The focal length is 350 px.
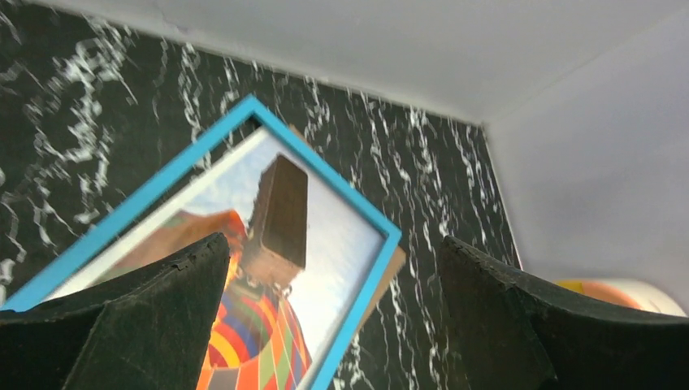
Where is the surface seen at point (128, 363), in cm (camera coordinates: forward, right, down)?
(7.8, -4.7, 3.7)

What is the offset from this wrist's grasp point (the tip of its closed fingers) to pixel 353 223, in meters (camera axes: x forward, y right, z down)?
(0.442, 0.029, 0.024)

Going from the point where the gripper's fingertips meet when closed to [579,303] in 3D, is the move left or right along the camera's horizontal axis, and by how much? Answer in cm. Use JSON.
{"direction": "right", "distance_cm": 5.6}

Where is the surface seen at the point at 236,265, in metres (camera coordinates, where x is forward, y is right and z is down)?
(0.462, -0.133, 0.088)

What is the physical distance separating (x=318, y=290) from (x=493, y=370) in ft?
1.420

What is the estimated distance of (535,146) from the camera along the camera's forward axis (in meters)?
0.857

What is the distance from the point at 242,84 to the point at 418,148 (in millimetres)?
384

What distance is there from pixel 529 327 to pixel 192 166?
1.546 ft

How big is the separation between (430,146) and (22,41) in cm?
69.3

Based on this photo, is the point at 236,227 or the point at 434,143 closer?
the point at 236,227

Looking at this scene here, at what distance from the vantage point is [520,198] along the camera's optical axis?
88.4cm

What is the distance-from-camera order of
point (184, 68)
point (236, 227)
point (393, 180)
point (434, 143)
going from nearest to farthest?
point (236, 227) < point (184, 68) < point (393, 180) < point (434, 143)

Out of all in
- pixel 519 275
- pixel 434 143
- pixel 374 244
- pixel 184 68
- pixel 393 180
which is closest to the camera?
pixel 519 275

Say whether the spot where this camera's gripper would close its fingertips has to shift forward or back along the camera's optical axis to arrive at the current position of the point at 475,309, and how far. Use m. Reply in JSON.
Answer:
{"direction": "back", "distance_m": 0.041}

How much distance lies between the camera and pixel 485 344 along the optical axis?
0.102m

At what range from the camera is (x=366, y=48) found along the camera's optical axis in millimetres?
640

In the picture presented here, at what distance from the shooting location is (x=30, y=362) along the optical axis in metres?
0.055

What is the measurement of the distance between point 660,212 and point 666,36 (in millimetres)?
335

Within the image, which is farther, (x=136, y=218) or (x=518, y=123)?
(x=518, y=123)

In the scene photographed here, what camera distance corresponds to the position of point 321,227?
21.79 inches

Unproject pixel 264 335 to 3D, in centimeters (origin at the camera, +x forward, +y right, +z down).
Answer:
(45.1, -9.5, 17.7)

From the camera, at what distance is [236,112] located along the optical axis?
53.2 centimetres

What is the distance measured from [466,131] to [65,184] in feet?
2.685

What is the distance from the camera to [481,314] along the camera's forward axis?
0.344ft

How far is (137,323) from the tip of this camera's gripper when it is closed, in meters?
0.082

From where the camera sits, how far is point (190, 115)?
19.77 inches
